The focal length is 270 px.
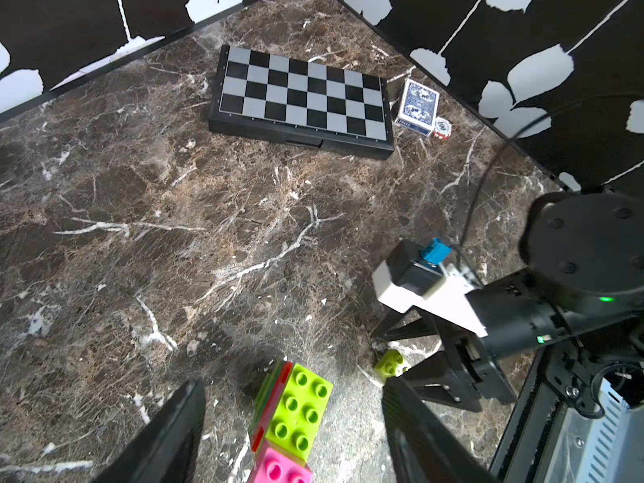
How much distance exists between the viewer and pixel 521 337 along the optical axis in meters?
0.243

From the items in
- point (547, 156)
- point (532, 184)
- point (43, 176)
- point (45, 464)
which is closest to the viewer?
point (45, 464)

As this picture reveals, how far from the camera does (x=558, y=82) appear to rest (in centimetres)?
54.7

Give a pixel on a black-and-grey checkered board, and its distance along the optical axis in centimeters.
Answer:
[303,98], 41.9 centimeters

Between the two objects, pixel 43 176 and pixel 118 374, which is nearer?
pixel 118 374

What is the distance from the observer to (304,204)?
39.3 centimetres

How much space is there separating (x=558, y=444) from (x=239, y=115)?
1.877 feet

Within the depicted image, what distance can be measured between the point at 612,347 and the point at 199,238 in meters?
0.548

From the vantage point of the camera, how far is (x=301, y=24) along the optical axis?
0.525m

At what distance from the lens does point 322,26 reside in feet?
1.768

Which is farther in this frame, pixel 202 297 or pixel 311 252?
pixel 311 252

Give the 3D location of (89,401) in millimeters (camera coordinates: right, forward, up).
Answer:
(-231, 248, -149)

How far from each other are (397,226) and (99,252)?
0.397 metres

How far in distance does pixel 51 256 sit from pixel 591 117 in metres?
0.867

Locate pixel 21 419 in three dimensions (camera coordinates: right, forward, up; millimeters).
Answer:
(-283, 228, -158)

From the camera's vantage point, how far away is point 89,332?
265 millimetres

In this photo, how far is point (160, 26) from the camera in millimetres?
427

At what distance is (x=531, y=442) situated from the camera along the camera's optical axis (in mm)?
374
